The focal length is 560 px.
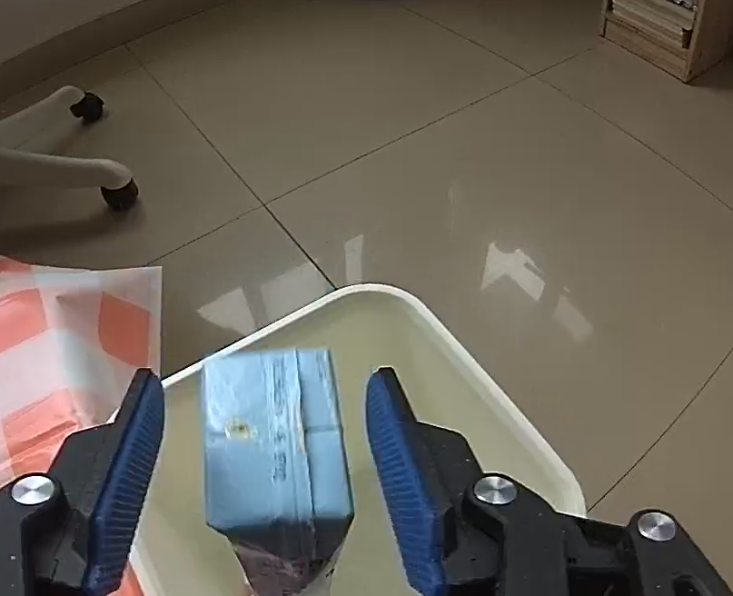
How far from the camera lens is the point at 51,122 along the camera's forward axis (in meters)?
0.885

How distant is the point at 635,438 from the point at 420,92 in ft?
2.264

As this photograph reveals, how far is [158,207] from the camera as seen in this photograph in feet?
2.644

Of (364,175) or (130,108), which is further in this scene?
(130,108)

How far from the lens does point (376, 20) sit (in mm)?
1149

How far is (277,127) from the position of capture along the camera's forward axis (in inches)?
36.02

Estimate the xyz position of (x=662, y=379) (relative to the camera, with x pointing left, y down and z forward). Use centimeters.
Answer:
(-36.0, 10.3, 60.4)

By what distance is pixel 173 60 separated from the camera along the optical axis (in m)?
1.099

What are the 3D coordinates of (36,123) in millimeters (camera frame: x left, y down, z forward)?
(586, -311, 845)

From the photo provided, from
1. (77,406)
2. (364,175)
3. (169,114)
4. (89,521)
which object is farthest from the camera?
(169,114)

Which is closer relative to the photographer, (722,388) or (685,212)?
(722,388)

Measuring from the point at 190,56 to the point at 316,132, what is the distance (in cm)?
43.1

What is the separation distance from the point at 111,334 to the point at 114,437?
372mm

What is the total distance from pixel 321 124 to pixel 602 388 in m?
0.614

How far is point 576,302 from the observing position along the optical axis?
26.76 inches

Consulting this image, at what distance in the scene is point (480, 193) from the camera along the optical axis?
0.801 meters

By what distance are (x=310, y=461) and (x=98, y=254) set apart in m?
0.745

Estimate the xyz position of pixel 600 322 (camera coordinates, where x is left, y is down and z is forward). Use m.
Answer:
(-0.295, 0.035, 0.660)

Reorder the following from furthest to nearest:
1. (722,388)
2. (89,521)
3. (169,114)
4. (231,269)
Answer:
(169,114), (231,269), (722,388), (89,521)

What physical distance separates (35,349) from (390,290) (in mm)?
250

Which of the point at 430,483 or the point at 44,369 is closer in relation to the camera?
the point at 430,483

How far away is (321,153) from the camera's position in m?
0.868

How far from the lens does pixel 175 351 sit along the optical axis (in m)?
0.653
